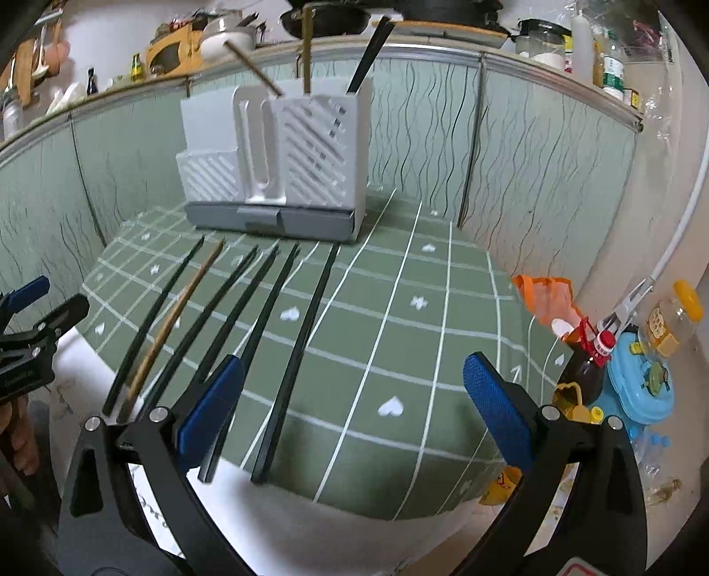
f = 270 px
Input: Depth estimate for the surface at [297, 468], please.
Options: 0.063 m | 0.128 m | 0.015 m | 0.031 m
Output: 0.128 m
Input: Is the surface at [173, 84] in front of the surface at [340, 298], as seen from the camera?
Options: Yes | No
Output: No
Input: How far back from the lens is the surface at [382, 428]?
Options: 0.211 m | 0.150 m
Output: 0.150 m
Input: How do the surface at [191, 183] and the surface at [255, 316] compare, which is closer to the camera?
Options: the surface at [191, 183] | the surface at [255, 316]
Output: the surface at [255, 316]
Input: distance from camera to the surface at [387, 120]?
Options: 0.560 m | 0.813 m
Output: 0.560 m
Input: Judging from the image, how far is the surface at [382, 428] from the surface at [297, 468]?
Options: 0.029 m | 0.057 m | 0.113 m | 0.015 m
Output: 0.057 m
